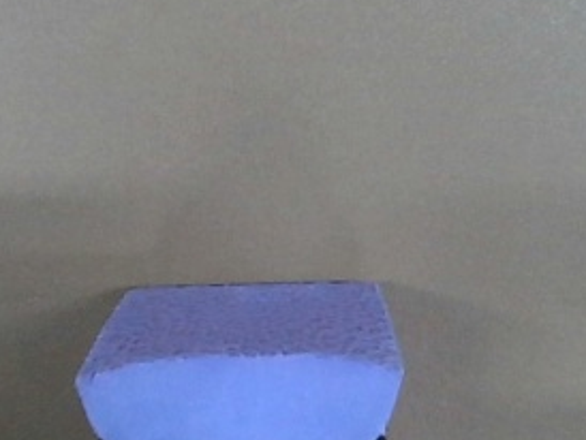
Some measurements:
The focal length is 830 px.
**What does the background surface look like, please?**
A plain, greyish-brown surface

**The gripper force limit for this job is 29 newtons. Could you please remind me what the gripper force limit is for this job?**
The gripper force limit is 29 newtons.

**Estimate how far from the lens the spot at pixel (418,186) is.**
About 20.8cm.

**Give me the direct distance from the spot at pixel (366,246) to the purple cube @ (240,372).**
About 7.5cm.

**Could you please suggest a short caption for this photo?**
A bluish-purple block sits on a plain surface.

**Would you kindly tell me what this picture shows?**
The picture shows a single bluish-purple block with a textured face, partly cut off at the bottom of the frame, against a plain greyish-brown surface.

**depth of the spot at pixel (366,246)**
About 21.0cm.

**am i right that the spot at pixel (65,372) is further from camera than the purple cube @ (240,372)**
Yep.

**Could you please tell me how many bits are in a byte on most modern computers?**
Eight bits

